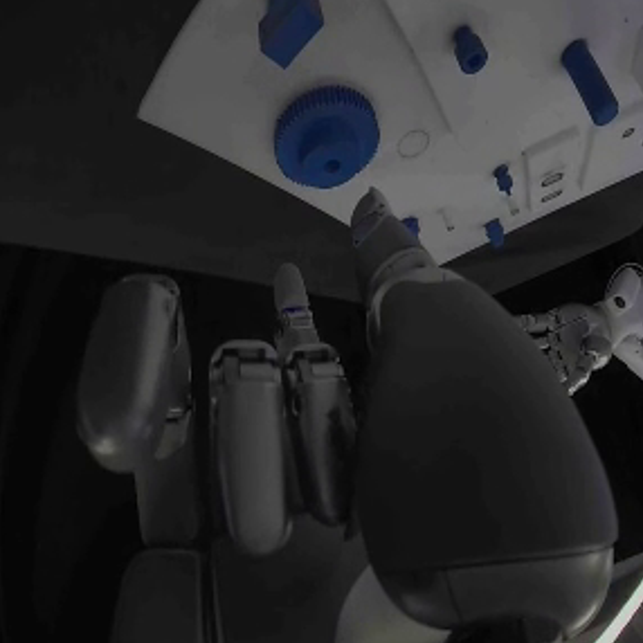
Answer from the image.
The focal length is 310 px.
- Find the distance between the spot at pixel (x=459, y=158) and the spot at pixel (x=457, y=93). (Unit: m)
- Around 0.078 m.
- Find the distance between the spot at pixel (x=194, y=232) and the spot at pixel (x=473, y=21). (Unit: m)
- Around 0.229 m.
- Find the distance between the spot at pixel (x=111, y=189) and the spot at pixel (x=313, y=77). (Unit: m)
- Around 0.147 m.
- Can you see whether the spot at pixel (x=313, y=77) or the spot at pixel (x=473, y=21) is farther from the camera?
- The spot at pixel (x=313, y=77).
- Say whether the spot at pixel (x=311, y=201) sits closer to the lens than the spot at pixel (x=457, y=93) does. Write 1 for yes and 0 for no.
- 0
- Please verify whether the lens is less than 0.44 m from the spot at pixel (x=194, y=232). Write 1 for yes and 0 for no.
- 1
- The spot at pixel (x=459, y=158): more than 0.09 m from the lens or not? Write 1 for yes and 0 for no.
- 1
